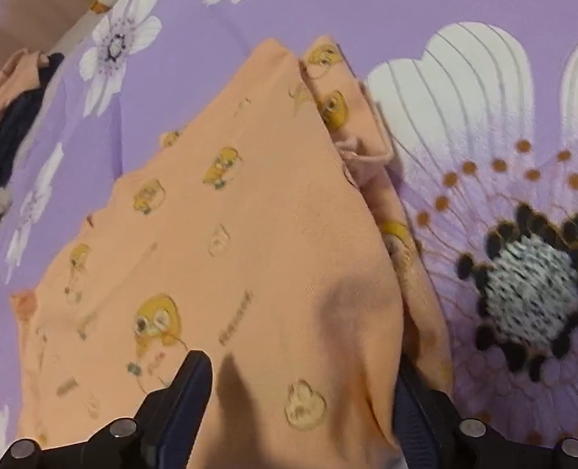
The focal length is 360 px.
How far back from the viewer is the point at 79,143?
478 millimetres

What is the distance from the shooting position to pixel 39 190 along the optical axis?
559 mm

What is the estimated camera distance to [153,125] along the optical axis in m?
0.310

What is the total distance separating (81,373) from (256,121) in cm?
19.1

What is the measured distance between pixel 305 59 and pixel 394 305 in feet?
0.494

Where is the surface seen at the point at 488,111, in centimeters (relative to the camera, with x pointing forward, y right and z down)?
(12.6, 8.0, -5.2)

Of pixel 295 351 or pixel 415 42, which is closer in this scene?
pixel 295 351

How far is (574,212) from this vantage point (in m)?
0.092

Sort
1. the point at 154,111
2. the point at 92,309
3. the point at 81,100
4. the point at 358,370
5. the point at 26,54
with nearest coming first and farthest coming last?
the point at 358,370
the point at 92,309
the point at 154,111
the point at 81,100
the point at 26,54

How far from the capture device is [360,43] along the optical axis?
0.621 ft

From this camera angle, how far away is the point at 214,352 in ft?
0.448

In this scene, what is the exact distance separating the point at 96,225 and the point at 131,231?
2.75 inches

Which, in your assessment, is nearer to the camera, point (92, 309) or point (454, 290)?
point (454, 290)

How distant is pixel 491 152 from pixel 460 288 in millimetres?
54

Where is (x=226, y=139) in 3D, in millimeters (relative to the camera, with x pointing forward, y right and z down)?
(196, -35, -53)

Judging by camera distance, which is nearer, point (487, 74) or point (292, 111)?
point (487, 74)

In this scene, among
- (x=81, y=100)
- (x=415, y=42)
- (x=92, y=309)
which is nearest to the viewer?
(x=415, y=42)

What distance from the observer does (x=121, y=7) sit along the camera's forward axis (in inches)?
19.64

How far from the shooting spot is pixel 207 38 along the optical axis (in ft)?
1.099

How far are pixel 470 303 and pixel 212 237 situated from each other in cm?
11.4

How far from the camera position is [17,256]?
1.635 ft

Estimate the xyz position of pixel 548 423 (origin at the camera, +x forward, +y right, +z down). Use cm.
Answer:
(7.3, 7.4, 5.2)

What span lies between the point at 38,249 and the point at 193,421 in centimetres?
46.4
